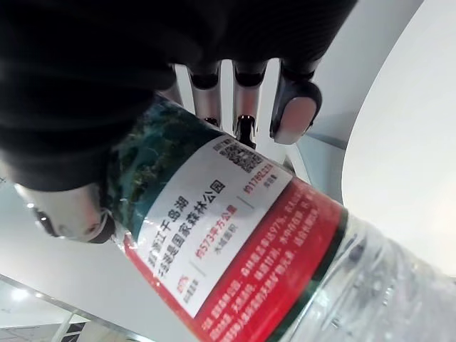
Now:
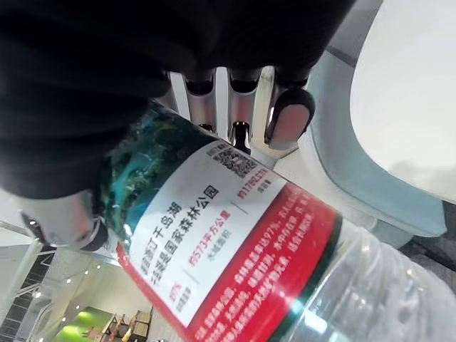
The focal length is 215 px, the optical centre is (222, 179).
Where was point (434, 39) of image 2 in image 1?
[374, 162]
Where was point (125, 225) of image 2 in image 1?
moved
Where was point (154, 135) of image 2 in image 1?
moved
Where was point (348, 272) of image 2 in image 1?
moved
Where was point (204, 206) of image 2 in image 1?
moved
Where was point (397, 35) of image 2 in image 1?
[357, 152]
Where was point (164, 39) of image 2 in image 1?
on the gripper
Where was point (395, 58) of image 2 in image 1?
[357, 169]
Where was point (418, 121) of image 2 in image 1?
[372, 218]
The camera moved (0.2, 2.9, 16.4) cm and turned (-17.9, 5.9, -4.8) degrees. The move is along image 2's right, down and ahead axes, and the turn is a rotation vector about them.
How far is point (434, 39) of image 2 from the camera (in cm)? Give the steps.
In image 1: (374, 162)
Lens distortion: too large to triangulate
Depth by eye ~ 25.1 cm
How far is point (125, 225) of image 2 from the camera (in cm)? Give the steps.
In image 1: it moved, so can't triangulate
Depth by eye ~ 7.5 cm
